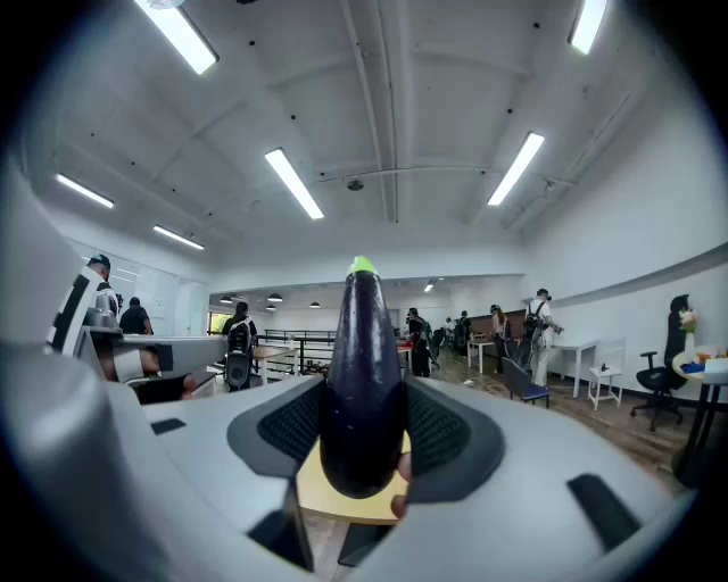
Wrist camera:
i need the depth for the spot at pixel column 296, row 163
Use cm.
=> Approximately 223.7 cm.
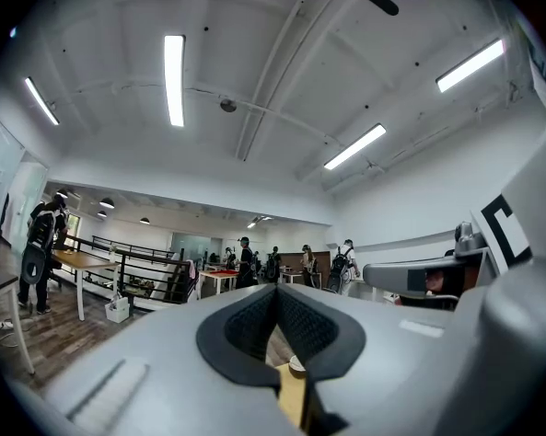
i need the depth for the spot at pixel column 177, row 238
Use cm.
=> Approximately 500.6 cm.
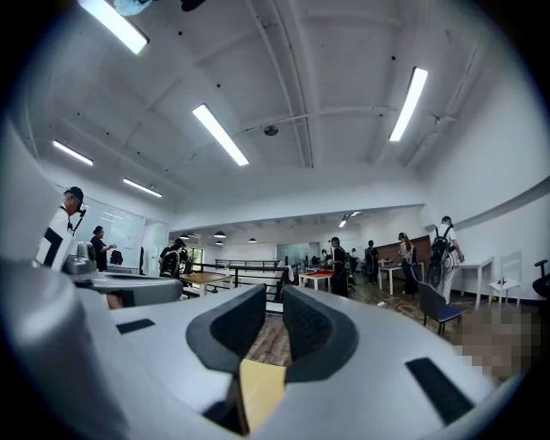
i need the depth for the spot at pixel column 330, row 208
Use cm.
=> Approximately 283.6 cm.
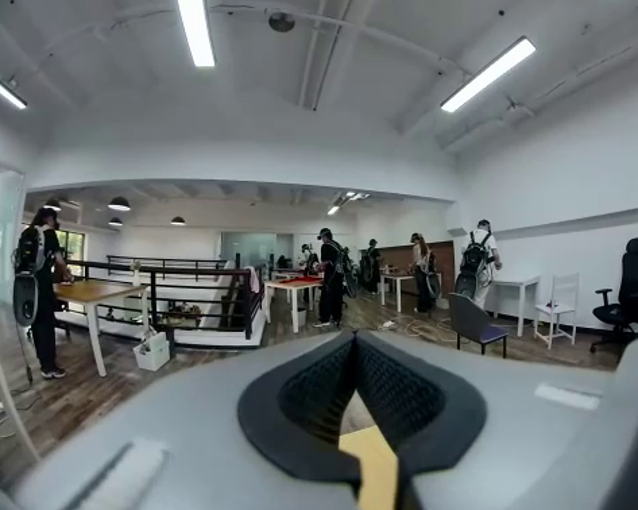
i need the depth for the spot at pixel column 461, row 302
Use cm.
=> Approximately 149.8 cm.
